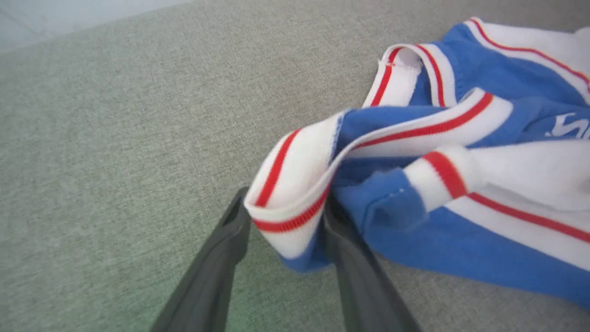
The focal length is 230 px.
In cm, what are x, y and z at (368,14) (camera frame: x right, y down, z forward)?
(6.8, -13.0, 20.2)

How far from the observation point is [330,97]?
15.2 centimetres

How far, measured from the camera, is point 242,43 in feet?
0.567

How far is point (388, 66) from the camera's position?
15.6cm

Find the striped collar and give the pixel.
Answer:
(295,184)

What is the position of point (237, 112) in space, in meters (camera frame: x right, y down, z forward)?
(-0.034, -0.029, 0.141)

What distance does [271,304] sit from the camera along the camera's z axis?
0.326 ft

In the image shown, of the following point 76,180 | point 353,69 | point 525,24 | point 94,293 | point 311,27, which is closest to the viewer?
point 94,293

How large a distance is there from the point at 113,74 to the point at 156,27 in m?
0.056

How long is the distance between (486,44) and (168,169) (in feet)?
0.795

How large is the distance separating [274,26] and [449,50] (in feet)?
0.432

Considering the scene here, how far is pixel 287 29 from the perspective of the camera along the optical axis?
7.25 inches

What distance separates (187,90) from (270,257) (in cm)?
11.5

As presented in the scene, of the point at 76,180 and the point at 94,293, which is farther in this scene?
the point at 76,180

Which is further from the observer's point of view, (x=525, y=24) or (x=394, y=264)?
(x=525, y=24)

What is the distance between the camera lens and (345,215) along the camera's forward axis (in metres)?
0.087

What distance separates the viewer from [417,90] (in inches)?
5.84

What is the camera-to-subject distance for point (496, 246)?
10.4 centimetres
